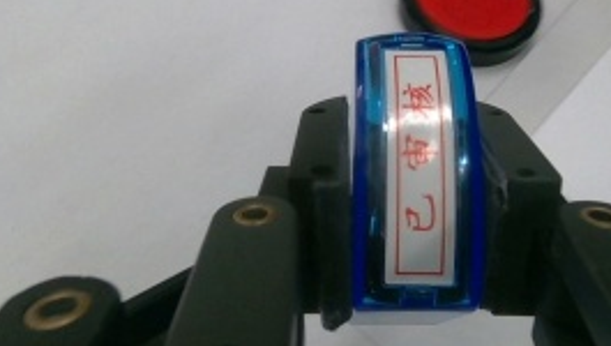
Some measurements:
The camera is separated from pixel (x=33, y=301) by 2.6 inches.
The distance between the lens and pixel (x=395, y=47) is 4.2 inches.
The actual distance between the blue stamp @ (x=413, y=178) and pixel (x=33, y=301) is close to 2.5 inches.
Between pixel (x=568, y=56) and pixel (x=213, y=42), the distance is 6.6 inches.
